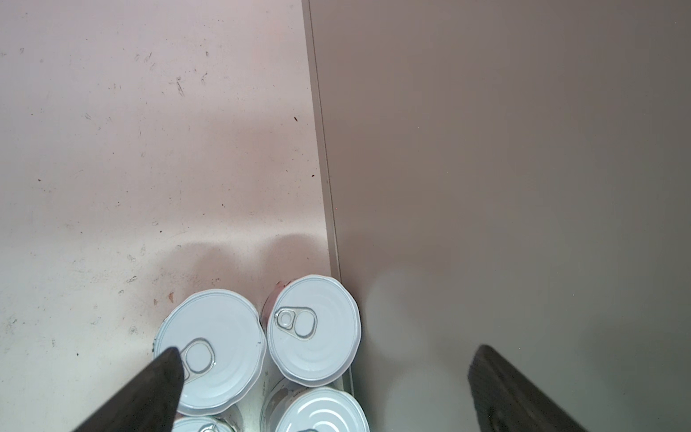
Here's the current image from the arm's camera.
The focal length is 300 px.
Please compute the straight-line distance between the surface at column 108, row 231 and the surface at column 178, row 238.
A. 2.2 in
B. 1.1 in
A
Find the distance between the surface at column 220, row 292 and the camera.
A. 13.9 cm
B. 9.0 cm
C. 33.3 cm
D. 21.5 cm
D
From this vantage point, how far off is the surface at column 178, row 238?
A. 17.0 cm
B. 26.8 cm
B
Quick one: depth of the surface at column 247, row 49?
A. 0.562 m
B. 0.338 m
B
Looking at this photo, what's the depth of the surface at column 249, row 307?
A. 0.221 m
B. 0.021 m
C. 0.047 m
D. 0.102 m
A
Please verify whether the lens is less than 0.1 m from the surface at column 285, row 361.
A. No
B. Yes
A
